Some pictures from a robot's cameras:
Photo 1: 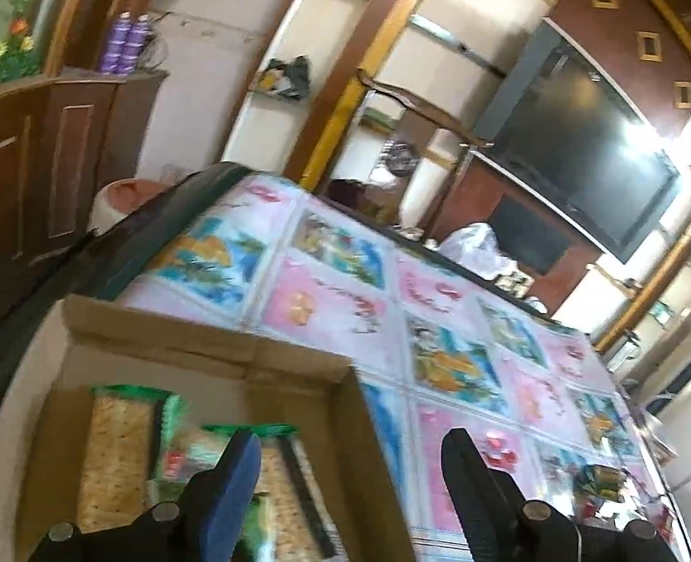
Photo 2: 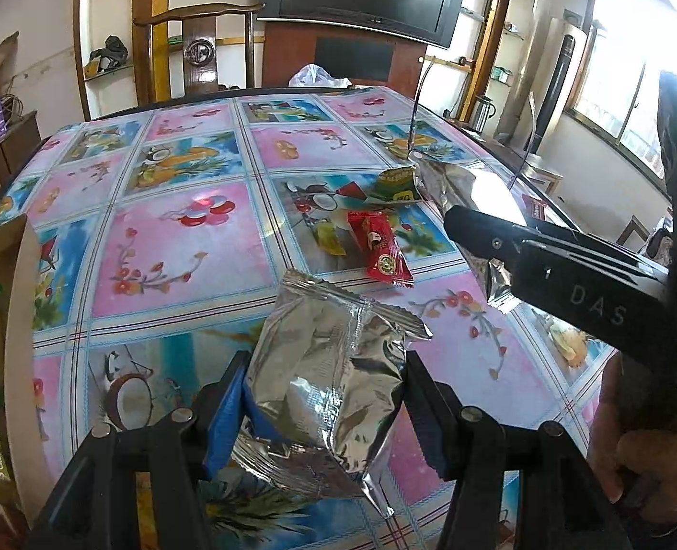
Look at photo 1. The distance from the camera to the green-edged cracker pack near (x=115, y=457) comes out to fourteen centimetres.
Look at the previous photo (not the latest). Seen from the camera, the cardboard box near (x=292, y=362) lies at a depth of twenty-five centimetres.
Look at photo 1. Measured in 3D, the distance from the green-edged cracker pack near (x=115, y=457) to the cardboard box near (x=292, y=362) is thirteen centimetres.
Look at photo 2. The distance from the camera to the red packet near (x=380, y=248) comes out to twenty centimetres.
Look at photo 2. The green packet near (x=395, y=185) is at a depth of twenty-four centimetres.
